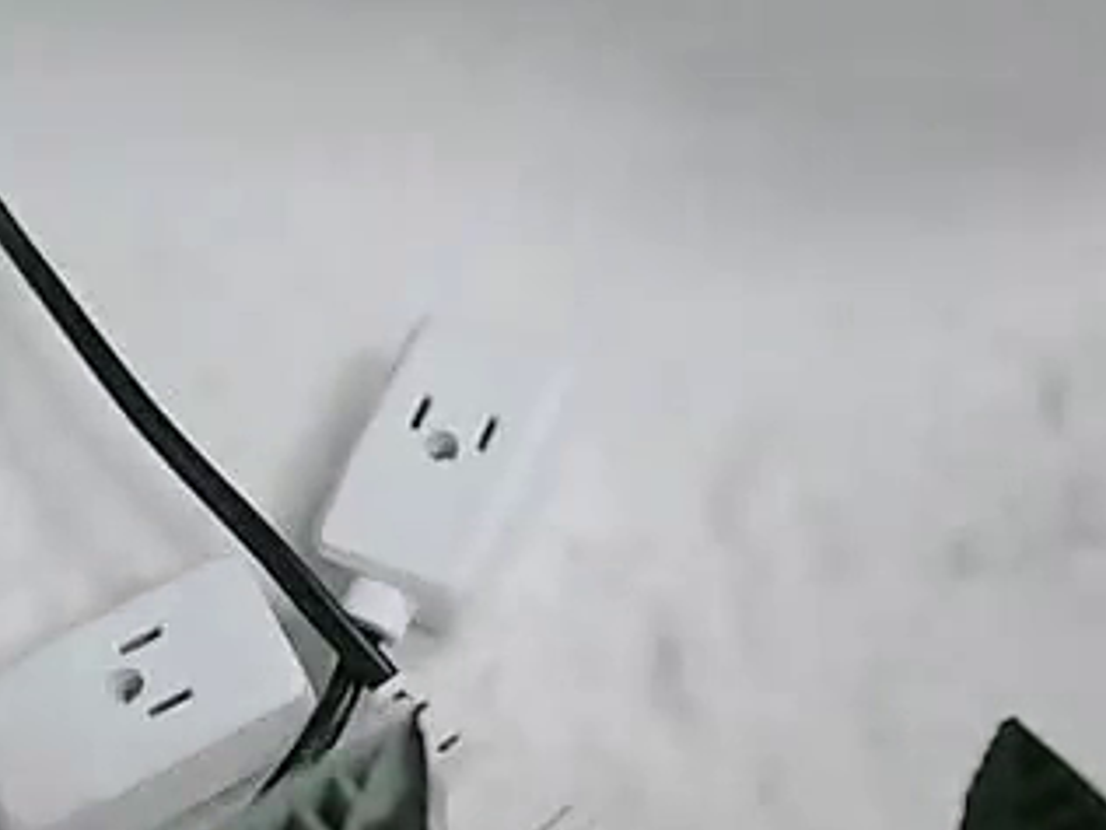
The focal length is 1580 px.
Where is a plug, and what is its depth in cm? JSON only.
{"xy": [173, 698], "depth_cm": 22.2}
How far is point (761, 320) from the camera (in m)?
0.272
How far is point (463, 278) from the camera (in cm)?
27.8
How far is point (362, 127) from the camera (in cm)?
29.1
